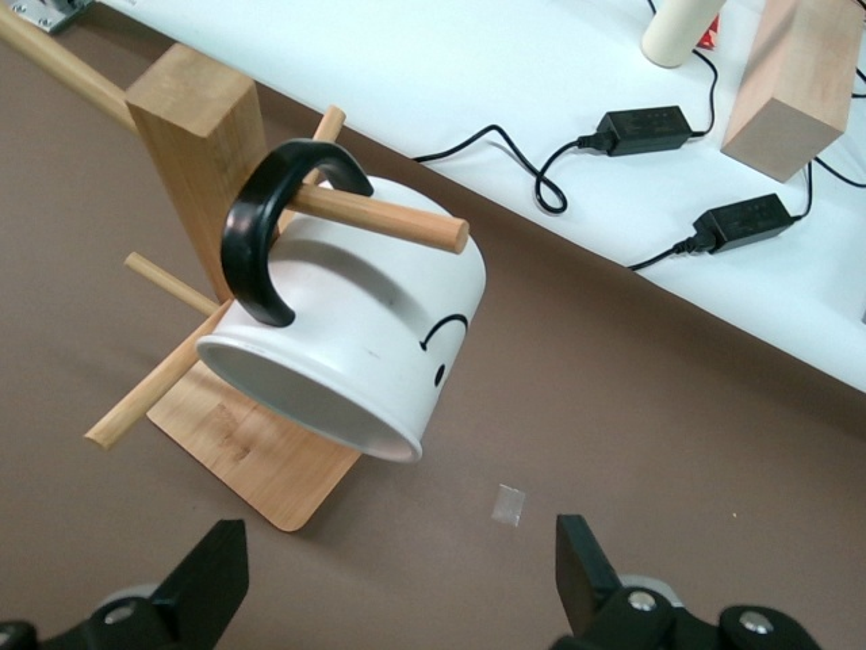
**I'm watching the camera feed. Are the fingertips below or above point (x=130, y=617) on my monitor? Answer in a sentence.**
The fingertips appear above point (x=130, y=617) in the shot.

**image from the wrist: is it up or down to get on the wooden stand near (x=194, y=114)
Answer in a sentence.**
That's a move up.

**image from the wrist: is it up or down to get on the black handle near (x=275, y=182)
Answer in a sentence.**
That's a move up.

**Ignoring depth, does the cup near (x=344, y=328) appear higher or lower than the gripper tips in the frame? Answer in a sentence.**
In the frame, the cup near (x=344, y=328) appears higher than the gripper tips.

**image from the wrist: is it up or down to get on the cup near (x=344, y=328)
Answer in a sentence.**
That's a move up.

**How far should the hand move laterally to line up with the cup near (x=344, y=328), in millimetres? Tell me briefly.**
20 millimetres to the left, roughly.

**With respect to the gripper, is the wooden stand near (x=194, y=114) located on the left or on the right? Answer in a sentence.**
Pretty sure it's left.

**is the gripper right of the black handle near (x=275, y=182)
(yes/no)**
Yes

